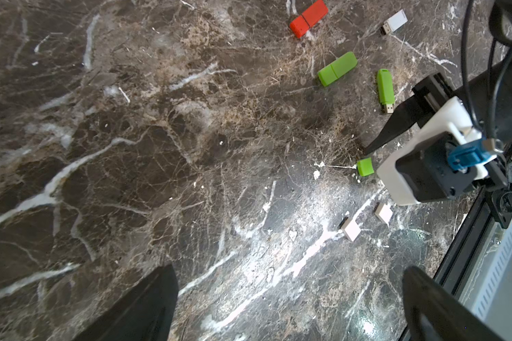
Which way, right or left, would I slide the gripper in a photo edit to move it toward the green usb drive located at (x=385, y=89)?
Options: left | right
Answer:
right
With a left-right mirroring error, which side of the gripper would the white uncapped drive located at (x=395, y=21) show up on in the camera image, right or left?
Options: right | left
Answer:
left
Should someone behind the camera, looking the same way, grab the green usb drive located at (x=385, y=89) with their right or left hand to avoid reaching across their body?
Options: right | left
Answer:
right
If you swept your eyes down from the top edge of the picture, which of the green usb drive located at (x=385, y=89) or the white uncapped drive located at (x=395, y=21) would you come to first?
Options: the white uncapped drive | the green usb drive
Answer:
the white uncapped drive
